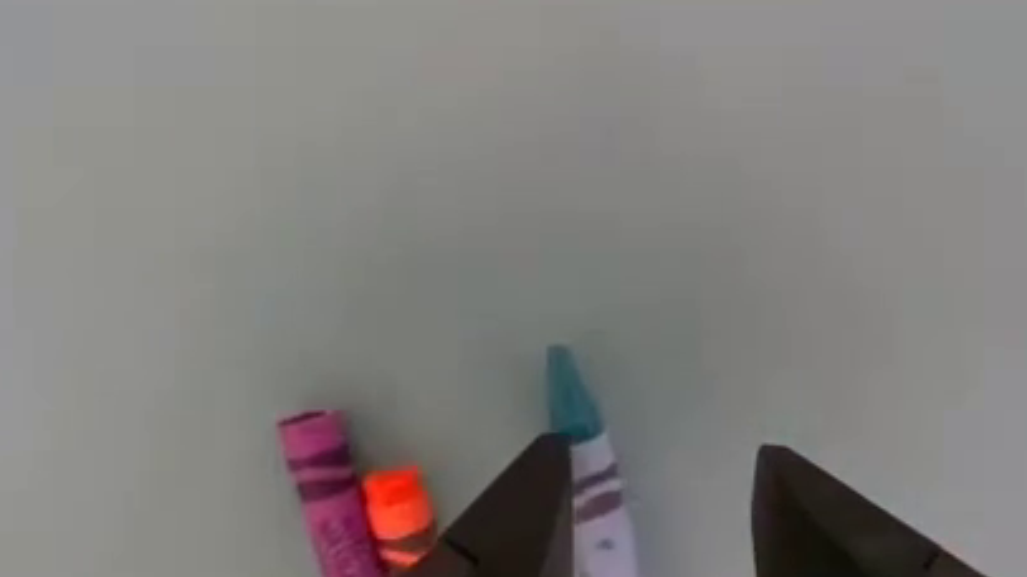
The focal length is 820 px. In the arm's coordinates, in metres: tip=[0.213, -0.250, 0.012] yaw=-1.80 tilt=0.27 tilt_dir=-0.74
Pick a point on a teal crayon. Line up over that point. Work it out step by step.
Teal crayon: at (605, 532)
Spot straight below the gripper: (668, 480)
Error right in the image ≈ -0.009 m
Error up in the image ≈ -0.004 m
Image right, in the arm's axes = (cos(yaw), sin(yaw)) = (cos(-1.80), sin(-1.80)) = (-0.227, -0.974)
Image up, in the arm's axes = (-sin(yaw), cos(yaw)) = (0.974, -0.227)
Move = error right × image right + error up × image up = -0.009 × (-0.227, -0.974) + (-0.004) × (0.974, -0.227) = (-0.002, 0.010) m
New position = tip + move = (0.213, -0.250) + (-0.002, 0.010) = (0.211, -0.240) m
Length of the move = √((-0.002)² + 0.010²) = 0.010 m
Lined up before moving (within 0.02 m)? 0.010 < 0.02, so yes
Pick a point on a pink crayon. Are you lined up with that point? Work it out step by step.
Pink crayon: at (322, 499)
Spot straight below the gripper: (668, 480)
Error right in the image ≈ -0.043 m
Error up in the image ≈ 0.001 m
Image right, in the arm's axes = (cos(yaw), sin(yaw)) = (cos(-1.80), sin(-1.80)) = (-0.227, -0.974)
Image up, in the arm's axes = (-sin(yaw), cos(yaw)) = (0.974, -0.227)
Move = error right × image right + error up × image up = -0.043 × (-0.227, -0.974) + 0.001 × (0.974, -0.227) = (0.011, 0.042) m
New position = tip + move = (0.213, -0.250) + (0.011, 0.042) = (0.224, -0.208) m
Length of the move = √(0.011² + 0.042²) = 0.043 m
Lined up (within 0.02 m)? 0.043 ≥ 0.02, so no
